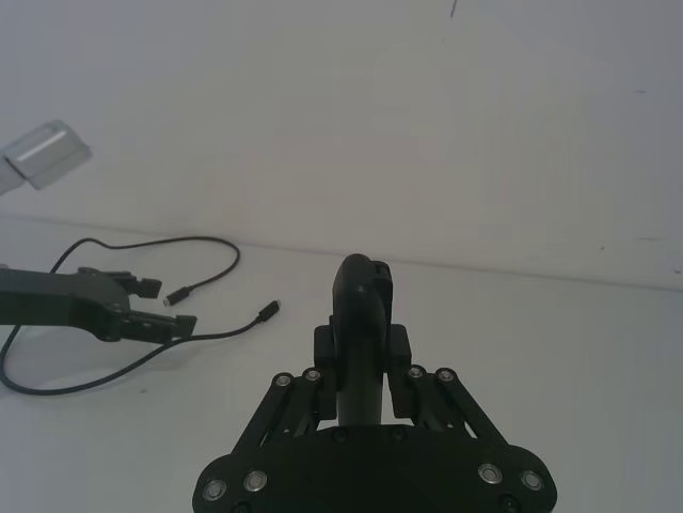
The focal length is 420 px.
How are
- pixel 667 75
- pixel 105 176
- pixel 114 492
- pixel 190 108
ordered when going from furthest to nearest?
pixel 105 176, pixel 190 108, pixel 667 75, pixel 114 492

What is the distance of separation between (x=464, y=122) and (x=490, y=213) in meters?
0.137

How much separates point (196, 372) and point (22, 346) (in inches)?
8.00

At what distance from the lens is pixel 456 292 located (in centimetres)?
58.2

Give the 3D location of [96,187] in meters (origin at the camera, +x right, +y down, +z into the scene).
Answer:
(-0.406, -0.113, 0.684)

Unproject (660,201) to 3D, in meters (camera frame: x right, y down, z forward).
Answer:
(0.421, -0.073, 0.552)

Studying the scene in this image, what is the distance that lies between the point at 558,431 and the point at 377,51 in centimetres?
46.3

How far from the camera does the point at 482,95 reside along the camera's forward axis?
0.519 metres

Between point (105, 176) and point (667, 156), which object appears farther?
point (105, 176)

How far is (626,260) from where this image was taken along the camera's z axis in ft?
1.980

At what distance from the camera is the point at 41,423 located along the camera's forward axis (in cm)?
38.5

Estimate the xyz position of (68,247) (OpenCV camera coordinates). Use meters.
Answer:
(-0.429, -0.014, 0.649)

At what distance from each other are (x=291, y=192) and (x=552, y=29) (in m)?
0.390

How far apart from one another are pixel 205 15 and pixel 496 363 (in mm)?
548

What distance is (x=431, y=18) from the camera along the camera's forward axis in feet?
1.589

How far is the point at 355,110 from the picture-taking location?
1.818 ft

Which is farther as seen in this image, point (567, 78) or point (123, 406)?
point (567, 78)

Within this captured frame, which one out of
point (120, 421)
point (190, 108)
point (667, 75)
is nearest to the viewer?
point (120, 421)

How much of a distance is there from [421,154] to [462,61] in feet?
0.407

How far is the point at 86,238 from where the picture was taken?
0.651 metres

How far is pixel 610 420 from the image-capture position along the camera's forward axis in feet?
1.348

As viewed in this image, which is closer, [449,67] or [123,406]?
[123,406]

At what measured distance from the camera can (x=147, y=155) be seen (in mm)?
639
